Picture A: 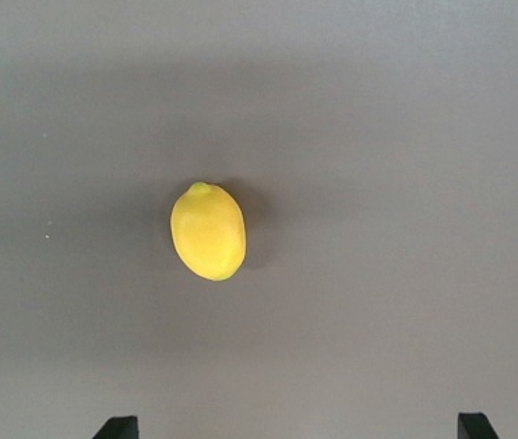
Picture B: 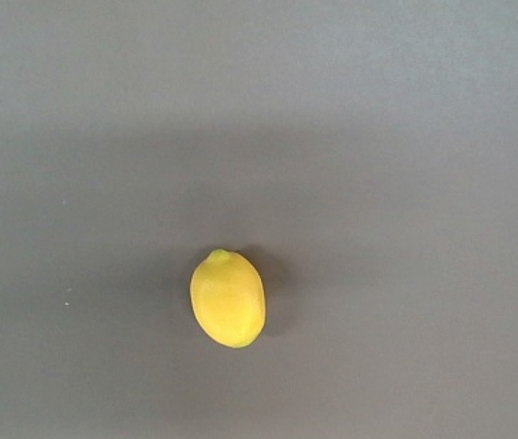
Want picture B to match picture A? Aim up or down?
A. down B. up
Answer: A
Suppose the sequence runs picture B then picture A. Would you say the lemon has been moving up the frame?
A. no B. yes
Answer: B
